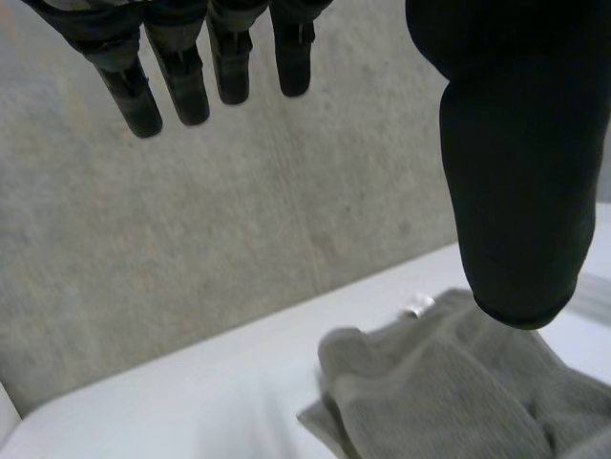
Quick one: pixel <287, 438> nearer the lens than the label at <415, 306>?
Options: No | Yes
Yes
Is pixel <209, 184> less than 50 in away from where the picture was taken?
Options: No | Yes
Yes
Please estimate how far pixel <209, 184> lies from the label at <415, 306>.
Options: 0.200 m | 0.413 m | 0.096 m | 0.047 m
0.413 m
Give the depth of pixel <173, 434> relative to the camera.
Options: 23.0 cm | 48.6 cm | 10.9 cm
48.6 cm
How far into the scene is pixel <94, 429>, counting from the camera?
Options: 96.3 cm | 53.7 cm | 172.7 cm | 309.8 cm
53.7 cm
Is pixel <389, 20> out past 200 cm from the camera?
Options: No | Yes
No
